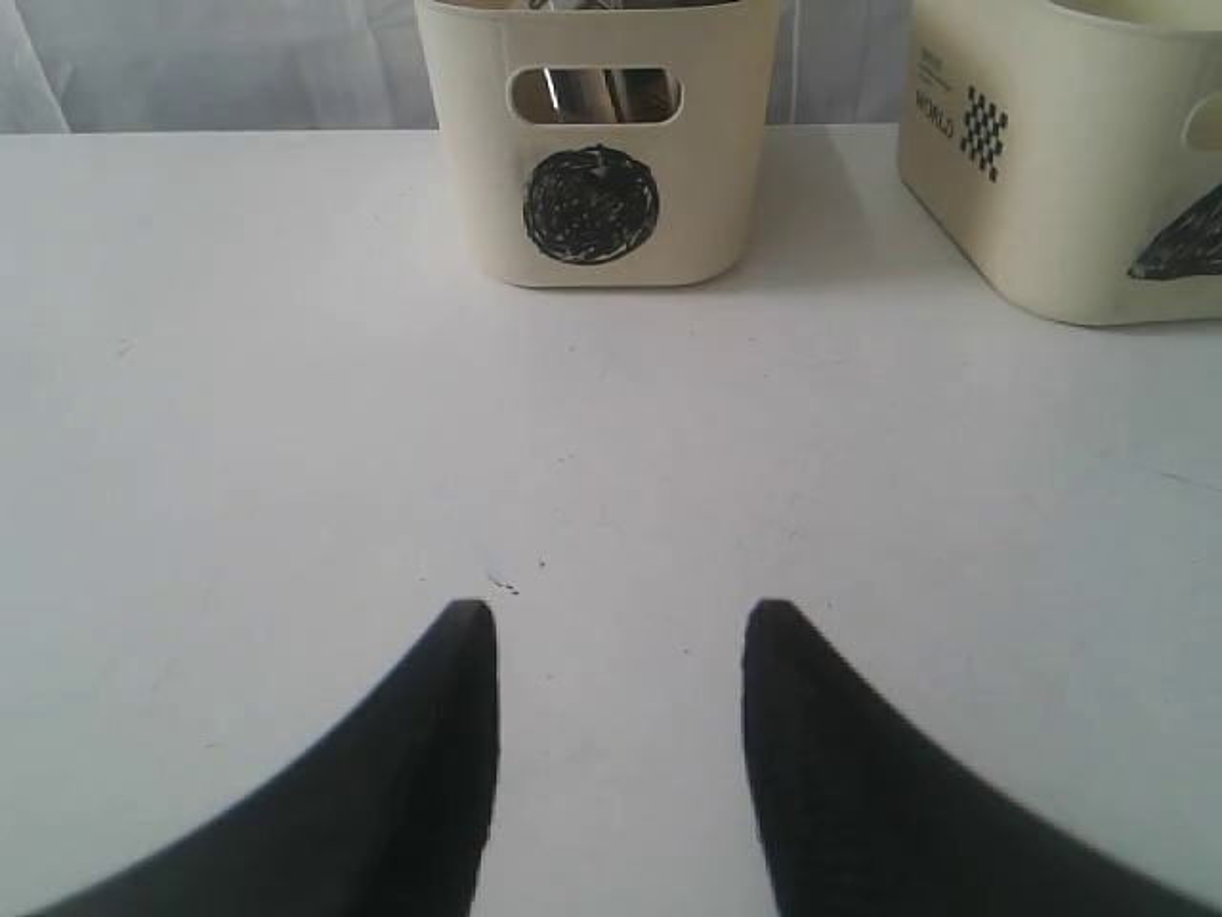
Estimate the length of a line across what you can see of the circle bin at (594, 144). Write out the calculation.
Physical span ≈ 15.6 cm
Edge pixels: (445, 144), (762, 144)
Span in the image = 762 − 445 = 317 px
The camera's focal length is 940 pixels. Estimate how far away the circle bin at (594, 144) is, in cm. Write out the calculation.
Distance = focal length × physical span ÷ span in the image = 940 × 15.6 ÷ 317 = 46.3 cm
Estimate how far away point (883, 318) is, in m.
0.47
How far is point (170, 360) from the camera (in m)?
0.46
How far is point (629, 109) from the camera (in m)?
0.45
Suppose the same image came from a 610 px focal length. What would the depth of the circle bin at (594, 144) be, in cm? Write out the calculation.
Distance = focal length × physical span ÷ span in the image = 610 × 15.6 ÷ 317 = 30.0 cm
